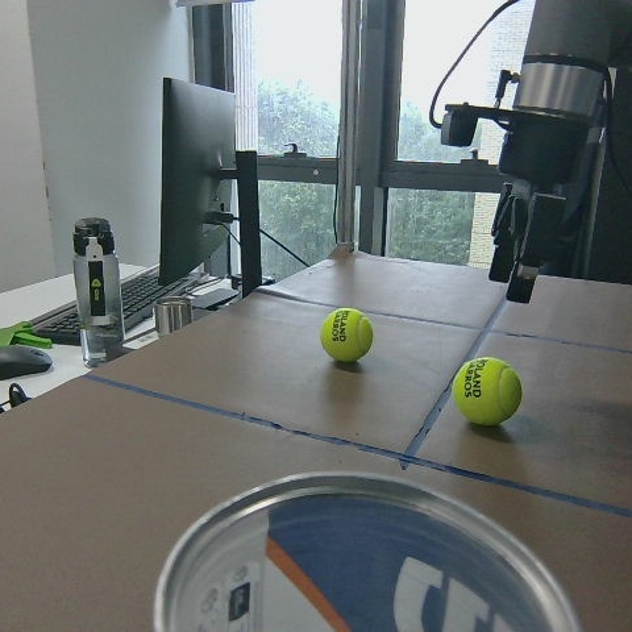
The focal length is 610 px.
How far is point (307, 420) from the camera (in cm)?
63.8
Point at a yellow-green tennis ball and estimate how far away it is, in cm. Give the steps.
Location: (487, 385)
Endpoints: (452, 391), (522, 391)
Apparent size = 522 − 452 = 70 px
Physical size ≈ 6.8 cm
Distance = focal length × physical size ÷ apparent size = 610 × 6.8 ÷ 70 = 59.3 cm
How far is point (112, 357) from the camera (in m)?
0.934
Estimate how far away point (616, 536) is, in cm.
46.2
